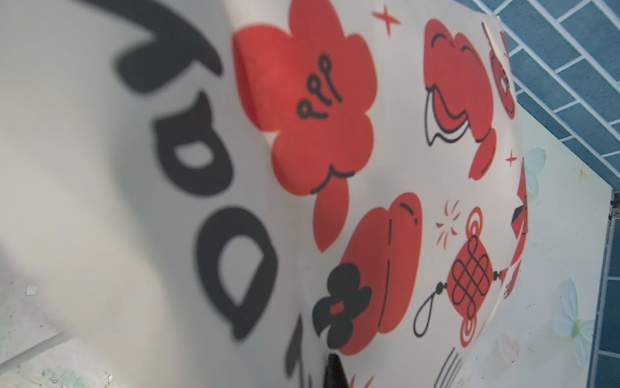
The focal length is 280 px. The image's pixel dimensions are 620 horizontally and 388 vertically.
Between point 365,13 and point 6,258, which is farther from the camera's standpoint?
point 6,258

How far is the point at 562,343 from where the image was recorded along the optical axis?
0.388 meters

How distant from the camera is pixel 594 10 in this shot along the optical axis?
335 mm

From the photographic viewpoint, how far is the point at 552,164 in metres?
0.449

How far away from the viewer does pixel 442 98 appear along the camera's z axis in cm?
11.5

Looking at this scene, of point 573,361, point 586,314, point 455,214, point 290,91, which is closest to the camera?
point 290,91

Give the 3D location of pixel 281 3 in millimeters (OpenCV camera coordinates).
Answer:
(-6, -39, 64)

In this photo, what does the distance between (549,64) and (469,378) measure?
1.363ft

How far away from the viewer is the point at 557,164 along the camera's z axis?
1.481 ft

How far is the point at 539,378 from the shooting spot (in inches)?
14.28

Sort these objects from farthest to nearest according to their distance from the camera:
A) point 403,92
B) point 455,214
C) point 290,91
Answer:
point 455,214, point 403,92, point 290,91

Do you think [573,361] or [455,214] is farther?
[573,361]

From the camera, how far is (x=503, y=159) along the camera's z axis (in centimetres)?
16.2

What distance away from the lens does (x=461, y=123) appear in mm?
126

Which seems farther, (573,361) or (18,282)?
(573,361)

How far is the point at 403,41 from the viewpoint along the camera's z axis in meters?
0.098

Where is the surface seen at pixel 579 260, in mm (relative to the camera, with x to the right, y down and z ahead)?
(425, 97, 431)

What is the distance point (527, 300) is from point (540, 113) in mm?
289

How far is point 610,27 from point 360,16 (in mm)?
452

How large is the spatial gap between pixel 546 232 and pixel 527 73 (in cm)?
22.6

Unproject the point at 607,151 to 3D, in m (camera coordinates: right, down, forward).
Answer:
(0.499, -0.068, 0.464)

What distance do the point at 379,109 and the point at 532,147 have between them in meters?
0.481

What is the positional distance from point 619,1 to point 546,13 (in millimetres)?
65
